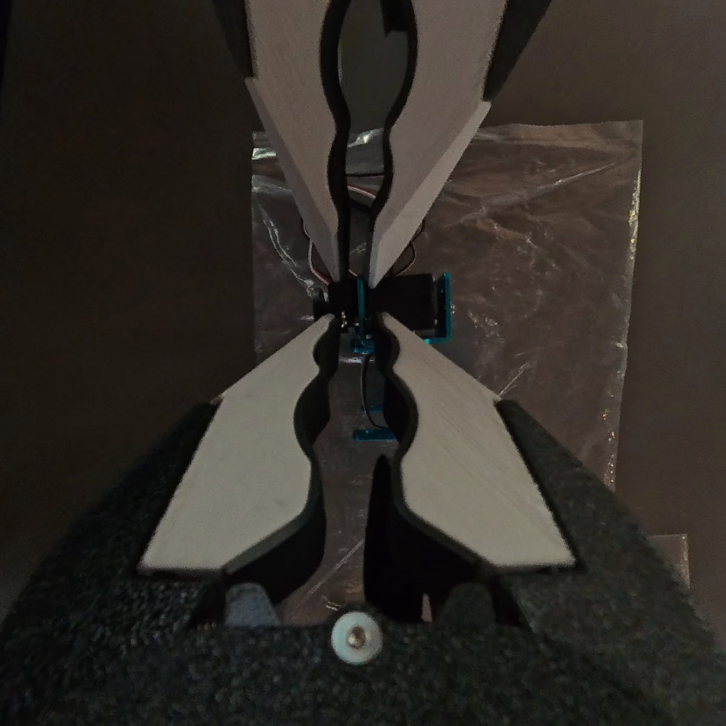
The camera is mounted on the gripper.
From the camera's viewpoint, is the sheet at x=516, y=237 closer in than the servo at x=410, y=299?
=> nope
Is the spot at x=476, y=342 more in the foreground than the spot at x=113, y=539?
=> nope
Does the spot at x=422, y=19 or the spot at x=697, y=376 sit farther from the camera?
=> the spot at x=697, y=376
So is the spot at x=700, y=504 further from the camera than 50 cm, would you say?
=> nope
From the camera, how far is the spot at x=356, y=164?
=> around 19.9 cm
